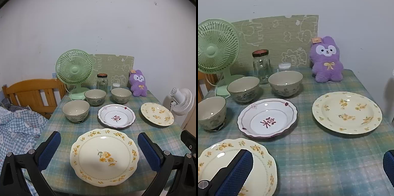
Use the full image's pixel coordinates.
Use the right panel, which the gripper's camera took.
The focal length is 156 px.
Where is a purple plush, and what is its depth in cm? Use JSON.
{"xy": [326, 59], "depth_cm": 64.2}
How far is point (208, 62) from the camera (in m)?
0.451
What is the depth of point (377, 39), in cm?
73.3
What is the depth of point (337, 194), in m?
0.272
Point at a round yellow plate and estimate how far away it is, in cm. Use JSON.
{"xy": [347, 112], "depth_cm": 48.5}
